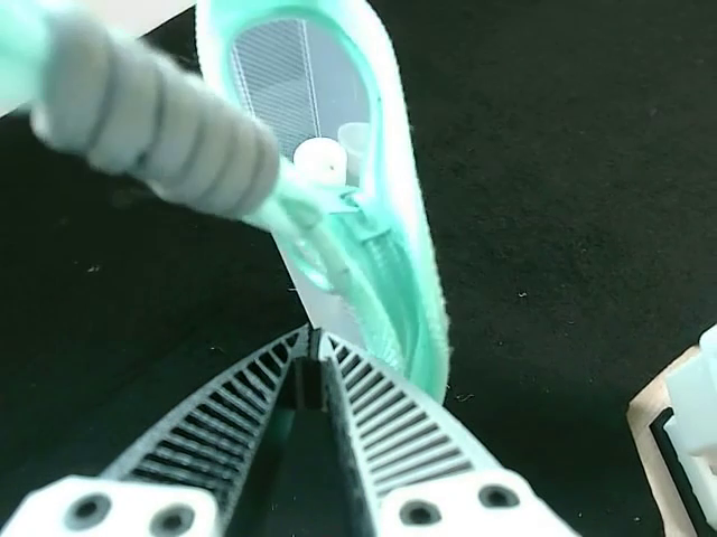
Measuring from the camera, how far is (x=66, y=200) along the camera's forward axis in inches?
13.85

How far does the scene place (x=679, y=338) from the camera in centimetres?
29.5

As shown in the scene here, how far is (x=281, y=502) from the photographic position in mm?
278

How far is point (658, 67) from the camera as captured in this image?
1.232 feet

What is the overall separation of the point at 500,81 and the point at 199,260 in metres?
0.249

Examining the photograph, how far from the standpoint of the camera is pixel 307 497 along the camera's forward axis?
0.278 meters

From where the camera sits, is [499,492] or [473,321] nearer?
[499,492]

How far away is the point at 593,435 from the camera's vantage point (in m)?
0.276

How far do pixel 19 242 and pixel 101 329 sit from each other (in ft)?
0.304

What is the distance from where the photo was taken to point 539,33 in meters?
0.392

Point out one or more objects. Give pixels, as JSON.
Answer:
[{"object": "grey ribbed grip", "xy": [157, 129]}]

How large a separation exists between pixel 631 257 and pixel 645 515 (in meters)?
0.145

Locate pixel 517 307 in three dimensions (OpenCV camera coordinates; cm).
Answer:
(10.2, 2.6, 30.6)

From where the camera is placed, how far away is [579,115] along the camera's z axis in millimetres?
359

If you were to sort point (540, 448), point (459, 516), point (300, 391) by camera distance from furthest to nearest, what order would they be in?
point (540, 448) > point (300, 391) > point (459, 516)

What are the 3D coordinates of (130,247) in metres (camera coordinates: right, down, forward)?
(-0.142, -0.010, 0.335)

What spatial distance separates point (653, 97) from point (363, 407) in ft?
1.208

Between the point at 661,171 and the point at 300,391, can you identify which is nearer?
the point at 300,391
